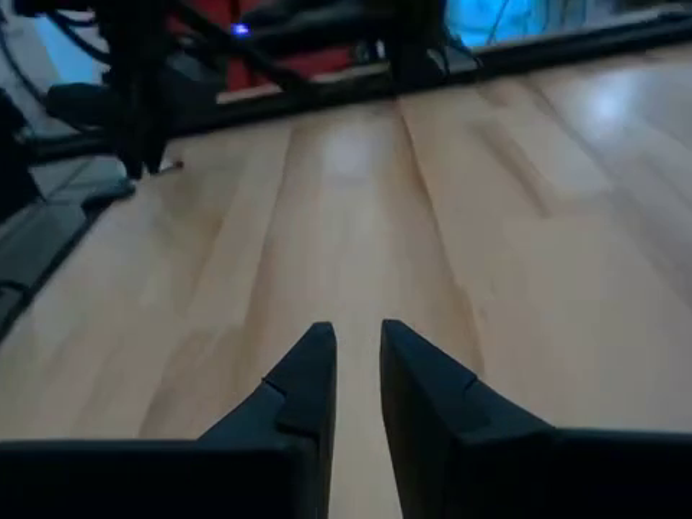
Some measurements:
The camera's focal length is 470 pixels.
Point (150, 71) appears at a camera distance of 0.421 metres.
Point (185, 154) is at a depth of 0.589 metres.
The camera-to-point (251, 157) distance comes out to 0.539 metres.
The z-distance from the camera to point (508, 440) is 0.058 metres.
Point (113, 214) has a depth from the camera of 0.480 metres.
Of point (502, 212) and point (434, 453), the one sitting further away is point (502, 212).
